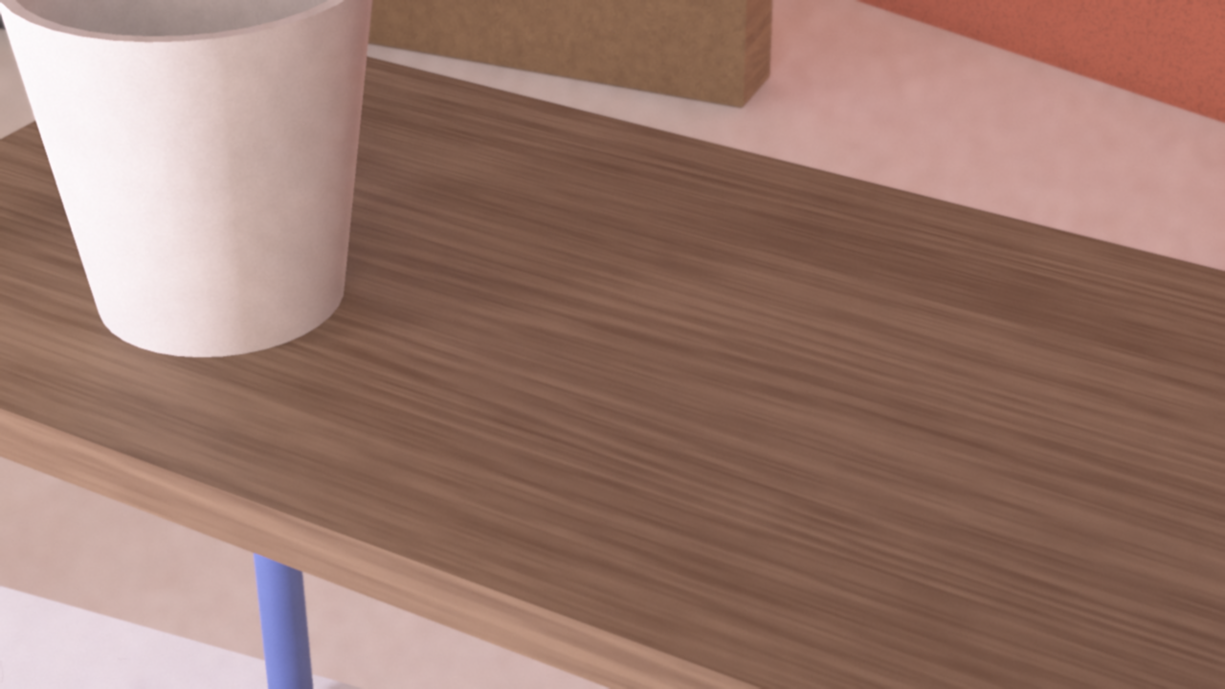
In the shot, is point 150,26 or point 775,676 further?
point 150,26

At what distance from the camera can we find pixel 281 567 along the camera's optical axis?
75.3 cm

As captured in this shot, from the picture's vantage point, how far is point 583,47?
2.821 metres

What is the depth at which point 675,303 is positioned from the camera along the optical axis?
51.4cm

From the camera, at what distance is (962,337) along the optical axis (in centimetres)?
50.1

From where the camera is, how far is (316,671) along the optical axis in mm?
1842

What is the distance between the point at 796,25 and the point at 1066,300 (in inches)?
99.54

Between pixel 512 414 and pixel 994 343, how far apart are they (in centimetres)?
11.1

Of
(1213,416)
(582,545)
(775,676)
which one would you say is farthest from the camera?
(1213,416)

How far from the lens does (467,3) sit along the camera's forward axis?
2.858 meters

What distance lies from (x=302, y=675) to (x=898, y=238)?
12.98 inches

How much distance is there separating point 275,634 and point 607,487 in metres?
0.345

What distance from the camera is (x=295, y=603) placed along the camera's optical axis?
0.763 meters

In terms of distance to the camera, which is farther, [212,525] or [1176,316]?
[1176,316]

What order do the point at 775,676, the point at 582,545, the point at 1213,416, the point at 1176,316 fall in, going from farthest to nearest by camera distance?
the point at 1176,316 > the point at 1213,416 > the point at 582,545 > the point at 775,676

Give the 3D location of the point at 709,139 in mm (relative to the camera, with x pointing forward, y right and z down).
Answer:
(2703, 118, -249)

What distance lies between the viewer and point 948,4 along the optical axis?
296.6cm

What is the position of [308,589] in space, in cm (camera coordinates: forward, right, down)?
(193.6, -26.4, 21.4)

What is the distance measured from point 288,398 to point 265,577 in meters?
0.288

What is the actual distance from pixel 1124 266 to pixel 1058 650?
0.149 m

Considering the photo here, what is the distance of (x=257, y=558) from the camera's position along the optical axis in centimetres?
75.3

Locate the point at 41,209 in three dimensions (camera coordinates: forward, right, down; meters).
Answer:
(0.555, -0.142, -0.034)

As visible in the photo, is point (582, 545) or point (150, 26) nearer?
point (582, 545)
